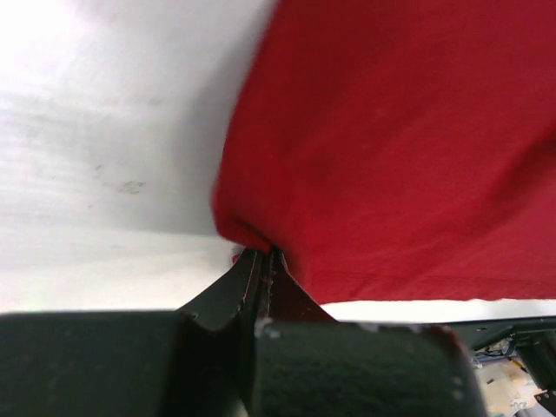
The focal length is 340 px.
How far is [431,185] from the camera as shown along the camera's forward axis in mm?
149

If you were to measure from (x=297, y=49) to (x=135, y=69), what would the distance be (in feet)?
0.137

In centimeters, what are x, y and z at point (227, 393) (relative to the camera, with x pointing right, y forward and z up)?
(-0.9, 6.3, -3.3)

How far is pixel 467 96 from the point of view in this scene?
11.5 cm

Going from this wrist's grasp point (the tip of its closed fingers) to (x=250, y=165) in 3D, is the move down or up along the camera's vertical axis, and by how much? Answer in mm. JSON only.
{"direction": "up", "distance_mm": 33}

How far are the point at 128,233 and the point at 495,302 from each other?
335mm

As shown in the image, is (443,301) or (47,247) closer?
(47,247)

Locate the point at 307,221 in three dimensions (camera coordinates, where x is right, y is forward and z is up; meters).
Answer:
(0.013, 0.147, -0.004)

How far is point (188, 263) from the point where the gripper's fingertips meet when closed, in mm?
36

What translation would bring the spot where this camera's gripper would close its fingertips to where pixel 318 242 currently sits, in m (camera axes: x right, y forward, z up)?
(0.025, 0.013, 0.003)

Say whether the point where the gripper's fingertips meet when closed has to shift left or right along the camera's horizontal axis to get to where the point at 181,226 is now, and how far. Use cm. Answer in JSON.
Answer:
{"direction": "left", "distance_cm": 3.2}

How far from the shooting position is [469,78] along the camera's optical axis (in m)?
0.109

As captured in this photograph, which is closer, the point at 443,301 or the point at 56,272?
the point at 56,272

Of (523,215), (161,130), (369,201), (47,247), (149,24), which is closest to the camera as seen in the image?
(149,24)

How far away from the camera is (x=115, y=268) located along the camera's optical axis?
0.146 meters

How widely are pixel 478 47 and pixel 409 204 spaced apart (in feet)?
0.237

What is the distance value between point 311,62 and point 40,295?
149 millimetres

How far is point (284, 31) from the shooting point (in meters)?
0.085

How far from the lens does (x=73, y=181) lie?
0.347ft

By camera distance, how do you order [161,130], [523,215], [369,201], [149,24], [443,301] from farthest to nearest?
[443,301], [523,215], [369,201], [161,130], [149,24]

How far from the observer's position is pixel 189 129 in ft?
0.330

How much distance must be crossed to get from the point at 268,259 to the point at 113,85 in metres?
0.071

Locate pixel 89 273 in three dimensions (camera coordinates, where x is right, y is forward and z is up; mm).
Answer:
(-80, 145, -26)

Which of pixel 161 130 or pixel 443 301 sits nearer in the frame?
pixel 161 130

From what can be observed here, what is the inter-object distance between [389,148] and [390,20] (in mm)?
48

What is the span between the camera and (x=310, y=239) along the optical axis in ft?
0.518

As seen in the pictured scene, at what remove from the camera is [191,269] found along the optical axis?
6.30 inches
